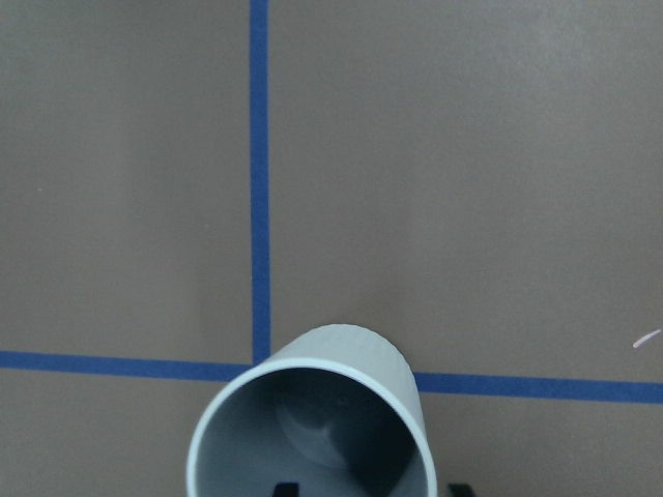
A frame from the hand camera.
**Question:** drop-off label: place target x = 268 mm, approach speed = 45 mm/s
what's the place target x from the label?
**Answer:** 268 mm

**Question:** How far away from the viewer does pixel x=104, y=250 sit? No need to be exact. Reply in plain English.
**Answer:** The photo places pixel x=104, y=250 at a depth of 26 cm.

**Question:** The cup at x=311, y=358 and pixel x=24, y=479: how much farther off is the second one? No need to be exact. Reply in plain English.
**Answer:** The depth of pixel x=24, y=479 exceeds that of the cup at x=311, y=358 by 12 cm.

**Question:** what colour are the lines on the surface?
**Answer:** Blue

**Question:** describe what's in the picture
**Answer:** A pale cup seen from above sits on a plain grey-brown surface marked with crossing blue lines, with dark gripper tips at the bottom edge.

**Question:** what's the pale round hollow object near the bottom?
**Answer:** A cup

